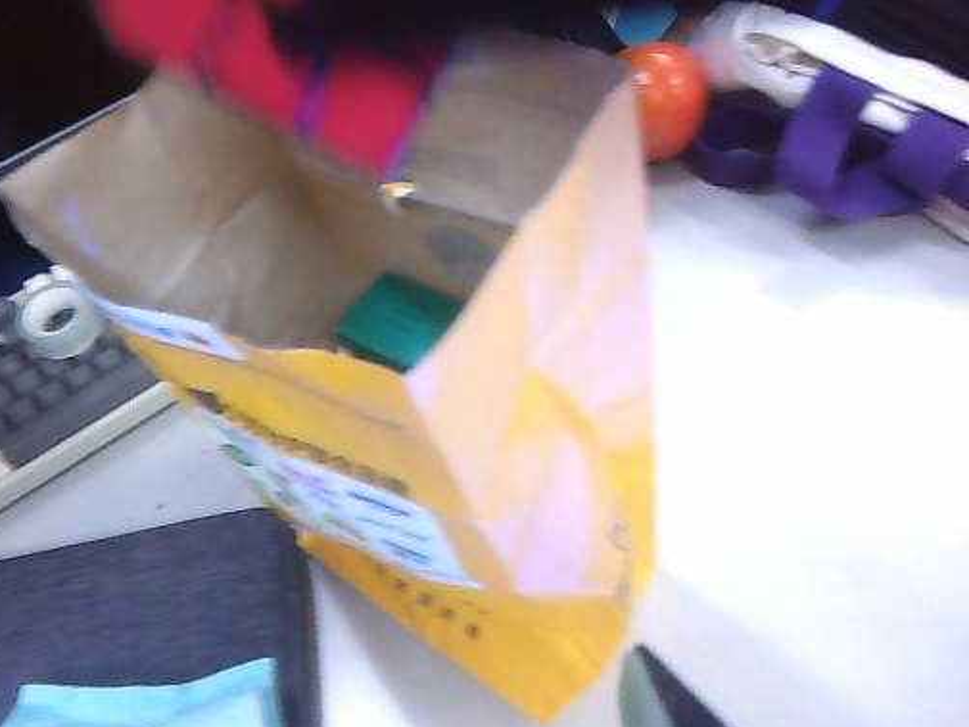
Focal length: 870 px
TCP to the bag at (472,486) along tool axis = 4 in
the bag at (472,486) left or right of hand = right
